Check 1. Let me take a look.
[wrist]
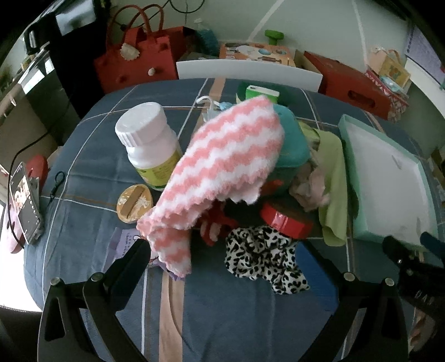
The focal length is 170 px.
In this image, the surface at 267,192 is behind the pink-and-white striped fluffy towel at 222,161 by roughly 0.067m.
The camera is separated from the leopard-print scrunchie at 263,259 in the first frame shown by 0.151m.
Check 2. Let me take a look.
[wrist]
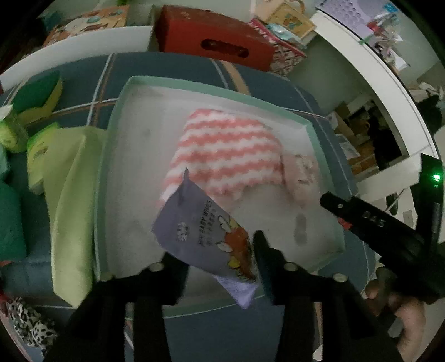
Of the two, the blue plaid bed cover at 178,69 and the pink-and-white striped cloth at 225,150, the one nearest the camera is the pink-and-white striped cloth.
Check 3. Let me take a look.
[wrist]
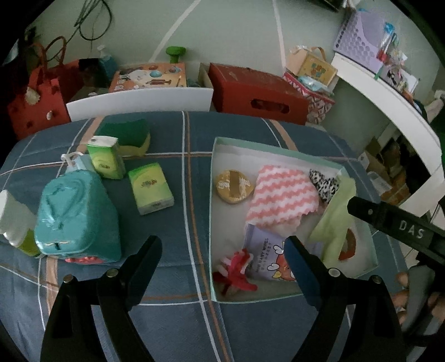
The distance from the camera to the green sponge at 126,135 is 0.237m.
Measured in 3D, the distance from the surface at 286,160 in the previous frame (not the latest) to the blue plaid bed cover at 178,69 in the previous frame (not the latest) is 0.222m.
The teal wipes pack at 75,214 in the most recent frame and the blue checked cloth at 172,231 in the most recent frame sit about 0.118m from each other.
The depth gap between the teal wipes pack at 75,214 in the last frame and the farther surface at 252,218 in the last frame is 0.110m.
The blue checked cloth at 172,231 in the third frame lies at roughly 0.200m from the camera.
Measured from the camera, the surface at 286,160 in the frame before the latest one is 0.192m away.
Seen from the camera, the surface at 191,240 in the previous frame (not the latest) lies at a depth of 0.079m.
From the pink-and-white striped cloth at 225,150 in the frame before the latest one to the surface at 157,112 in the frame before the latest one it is 0.097m.
